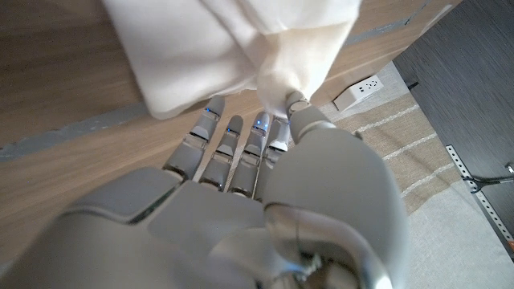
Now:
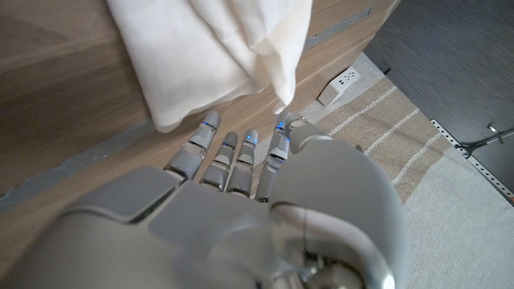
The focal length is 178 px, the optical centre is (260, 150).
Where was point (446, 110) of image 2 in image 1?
[466, 139]
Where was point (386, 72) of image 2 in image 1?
[412, 86]
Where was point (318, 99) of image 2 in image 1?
[334, 101]
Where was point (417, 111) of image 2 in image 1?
[434, 135]
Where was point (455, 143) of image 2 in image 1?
[467, 174]
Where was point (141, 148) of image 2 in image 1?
[140, 124]
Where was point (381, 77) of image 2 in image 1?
[405, 92]
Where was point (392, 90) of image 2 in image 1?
[413, 108]
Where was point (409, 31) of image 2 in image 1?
[449, 46]
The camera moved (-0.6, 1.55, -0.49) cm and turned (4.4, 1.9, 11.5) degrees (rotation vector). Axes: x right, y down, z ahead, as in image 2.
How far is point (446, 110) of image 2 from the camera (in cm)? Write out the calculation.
Same point in image 1: (466, 139)
Lens distortion: small
With the camera's turn undone = (466, 139) rotated by (-4.4, -1.9, -11.5) degrees = (446, 114)
Shift in y = 114 − 110 = 4 px, too small to triangulate
Depth ≈ 137.5 cm
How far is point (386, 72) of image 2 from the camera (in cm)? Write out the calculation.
Same point in image 1: (412, 86)
Lens distortion: small, but non-square pixels can throw off triangulation
Depth ≈ 155.1 cm
